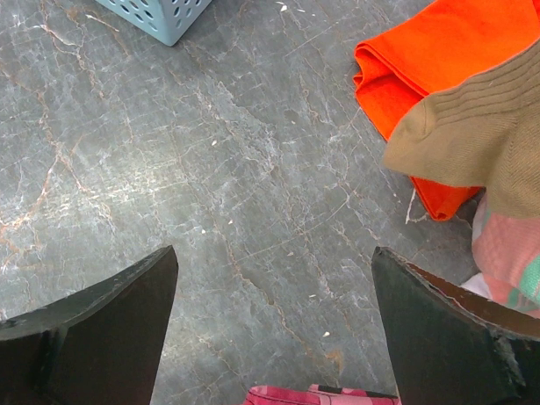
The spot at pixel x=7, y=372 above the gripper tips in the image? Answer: No.
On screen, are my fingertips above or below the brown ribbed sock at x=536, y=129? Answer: In the photo, the fingertips are below the brown ribbed sock at x=536, y=129.
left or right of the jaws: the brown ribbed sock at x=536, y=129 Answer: Right, as far as I can tell.
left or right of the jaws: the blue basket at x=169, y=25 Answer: Left, as far as I can tell.
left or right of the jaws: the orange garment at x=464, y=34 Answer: Right, as far as I can tell.
